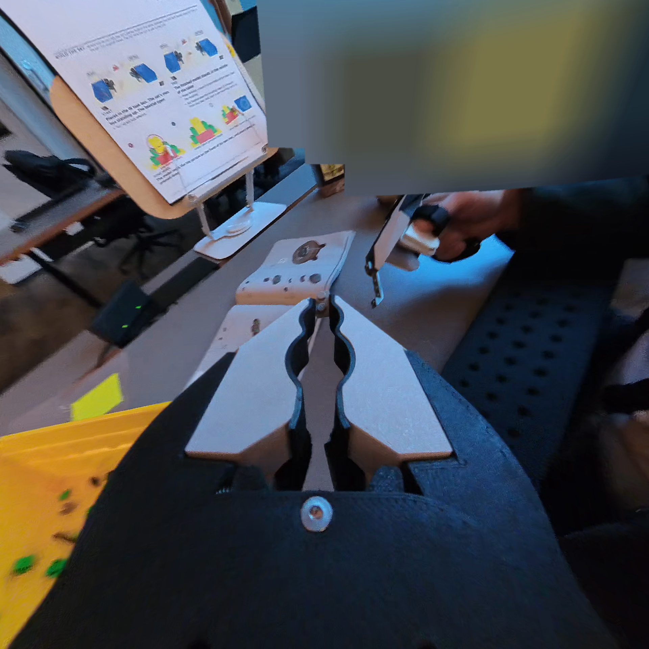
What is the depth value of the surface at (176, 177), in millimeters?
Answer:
498
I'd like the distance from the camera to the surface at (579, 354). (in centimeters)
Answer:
24
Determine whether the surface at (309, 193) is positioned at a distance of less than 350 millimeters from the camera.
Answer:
no
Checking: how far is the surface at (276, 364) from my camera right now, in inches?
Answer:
4
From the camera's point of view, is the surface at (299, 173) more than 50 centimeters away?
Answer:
yes
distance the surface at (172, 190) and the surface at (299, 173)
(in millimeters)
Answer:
443
